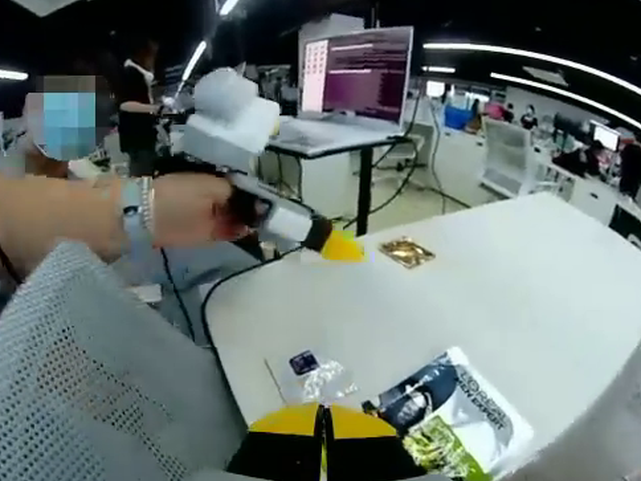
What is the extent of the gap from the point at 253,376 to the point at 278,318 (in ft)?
0.24

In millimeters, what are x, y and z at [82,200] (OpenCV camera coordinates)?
(-183, -38, 158)

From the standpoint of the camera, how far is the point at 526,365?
0.21 m

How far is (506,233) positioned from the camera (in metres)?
0.46

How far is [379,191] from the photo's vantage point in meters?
2.83

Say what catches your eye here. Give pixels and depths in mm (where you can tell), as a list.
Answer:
- small clear sachet [319, 376]
- dark-and-green printed packet [446, 411]: 173 mm

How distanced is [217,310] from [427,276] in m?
0.26

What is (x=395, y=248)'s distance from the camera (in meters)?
0.40

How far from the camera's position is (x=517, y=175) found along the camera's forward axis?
1.55 m

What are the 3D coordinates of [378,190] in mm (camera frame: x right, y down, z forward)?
(604, -539, 2888)

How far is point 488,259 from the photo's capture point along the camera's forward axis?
0.38m

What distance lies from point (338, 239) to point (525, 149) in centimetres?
185.9

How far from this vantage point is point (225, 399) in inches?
7.79

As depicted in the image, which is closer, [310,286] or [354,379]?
[354,379]

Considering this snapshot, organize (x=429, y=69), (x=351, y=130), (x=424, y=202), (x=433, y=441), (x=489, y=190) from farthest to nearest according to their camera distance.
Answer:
(x=429, y=69) → (x=424, y=202) → (x=489, y=190) → (x=351, y=130) → (x=433, y=441)

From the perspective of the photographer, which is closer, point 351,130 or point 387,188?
point 351,130

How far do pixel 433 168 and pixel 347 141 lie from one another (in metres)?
2.71

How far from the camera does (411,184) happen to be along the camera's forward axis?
3.08m
